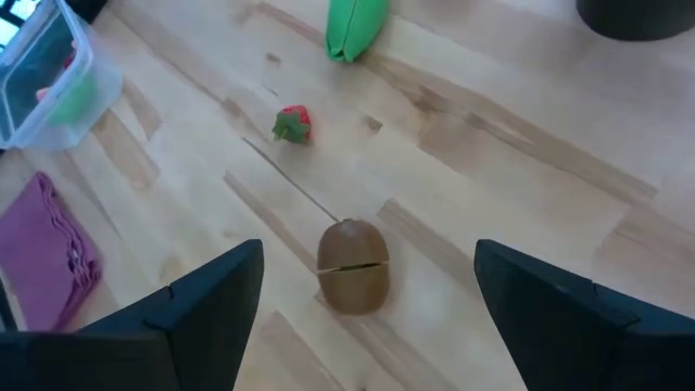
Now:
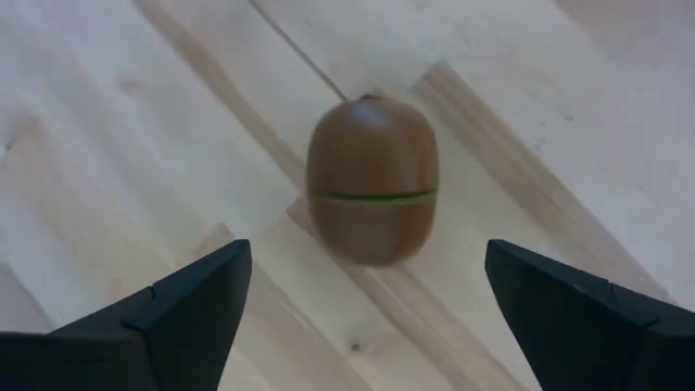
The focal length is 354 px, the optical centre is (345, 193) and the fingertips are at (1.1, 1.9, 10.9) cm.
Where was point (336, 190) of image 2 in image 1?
[331, 267]
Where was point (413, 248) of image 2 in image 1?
[381, 300]
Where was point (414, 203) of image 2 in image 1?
[374, 269]
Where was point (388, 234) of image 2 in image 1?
[363, 290]
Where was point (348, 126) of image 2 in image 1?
[335, 233]
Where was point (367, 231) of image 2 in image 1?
[348, 287]
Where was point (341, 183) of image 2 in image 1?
[333, 262]
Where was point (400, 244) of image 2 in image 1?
[371, 297]
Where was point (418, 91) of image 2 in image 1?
[381, 216]
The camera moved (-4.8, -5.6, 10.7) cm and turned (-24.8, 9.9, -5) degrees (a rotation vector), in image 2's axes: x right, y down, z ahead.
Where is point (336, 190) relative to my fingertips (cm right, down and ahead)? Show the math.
In image 1: (331, 267)
Lens distortion: small
With the camera's turn undone = (331, 267) rotated by (24.8, -9.9, 5) degrees = (268, 107)
Parallax in y = 107 - 190 = -83 px
Pixels from centre = 107 - 193 = -86 px
Depth = (focal length * move down - pixels from centre * move ahead) / parallax = (354 * (-5.6) - (-86) * 10.7) / (-83) = (-1982.4 - (-920.2)) / (-83) = -1062.2 / (-83) = 12.8 cm
Right of the camera = (x - centre x) * depth / focal length = (336 - 345) * 12.8 / 354 = -0.3 cm
Down from the camera = (y - centre y) * depth / focal length = (190 - 193) * 12.8 / 354 = -0.1 cm
Offset = (right, down, depth) - fingertips = (-0.3, -0.1, 12.8) - (1.1, 1.9, 10.9) = (-1.4, -2.0, 1.9) cm
Between the fingers? no
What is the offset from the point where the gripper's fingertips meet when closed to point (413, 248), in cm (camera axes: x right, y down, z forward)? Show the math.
In image 1: (381, 300)
Lens distortion: small
With the camera's turn undone = (381, 300) rotated by (24.8, -9.9, 5) degrees = (316, 143)
Parallax in y = 143 - 248 = -105 px
Pixels from centre = 143 - 193 = -50 px
Depth = (focal length * move down - pixels from centre * move ahead) / parallax = (354 * (-5.6) - (-50) * 10.7) / (-105) = (-1982.4 - (-535)) / (-105) = -1447.4 / (-105) = 13.8 cm
Right of the camera = (x - centre x) * depth / focal length = (413 - 345) * 13.8 / 354 = 2.7 cm
Down from the camera = (y - centre y) * depth / focal length = (248 - 193) * 13.8 / 354 = 2.1 cm
Offset = (right, down, depth) - fingertips = (2.7, 2.1, 13.8) - (1.1, 1.9, 10.9) = (1.6, 0.2, 2.9) cm
Between the fingers? no
